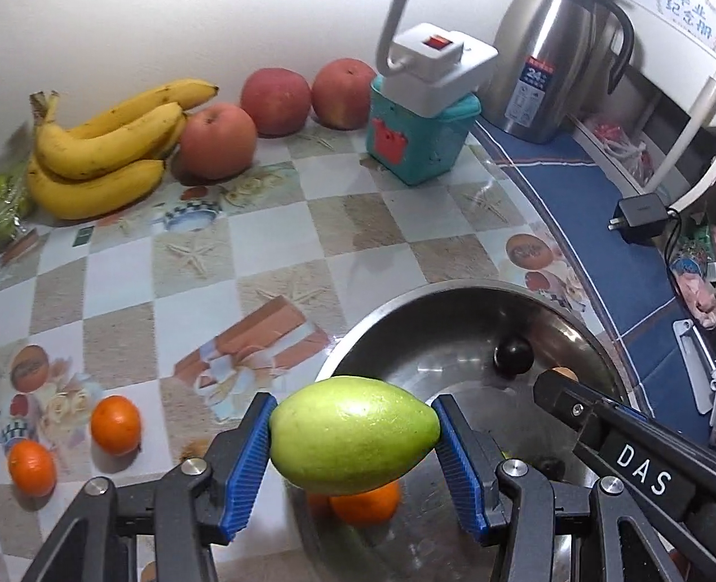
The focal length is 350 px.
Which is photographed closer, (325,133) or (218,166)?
(218,166)

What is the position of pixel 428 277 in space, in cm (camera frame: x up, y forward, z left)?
(1.0, 25.6, -5.3)

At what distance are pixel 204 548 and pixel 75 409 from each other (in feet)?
0.70

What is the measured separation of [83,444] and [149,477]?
59 millimetres

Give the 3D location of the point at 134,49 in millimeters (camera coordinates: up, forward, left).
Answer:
(270, 252, 241)

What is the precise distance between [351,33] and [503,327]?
365mm

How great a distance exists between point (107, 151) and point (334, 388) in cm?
29.0

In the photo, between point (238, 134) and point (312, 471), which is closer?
point (312, 471)

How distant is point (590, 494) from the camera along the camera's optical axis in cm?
6.1

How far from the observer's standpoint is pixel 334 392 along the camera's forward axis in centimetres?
9.9

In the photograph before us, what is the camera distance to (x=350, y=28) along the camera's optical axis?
12.85 inches

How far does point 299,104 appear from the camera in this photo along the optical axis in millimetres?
307

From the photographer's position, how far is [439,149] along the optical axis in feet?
0.92

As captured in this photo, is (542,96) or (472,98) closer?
(472,98)

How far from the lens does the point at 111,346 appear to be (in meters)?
0.20

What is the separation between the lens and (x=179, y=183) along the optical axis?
0.948ft

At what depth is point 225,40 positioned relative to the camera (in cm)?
28.9
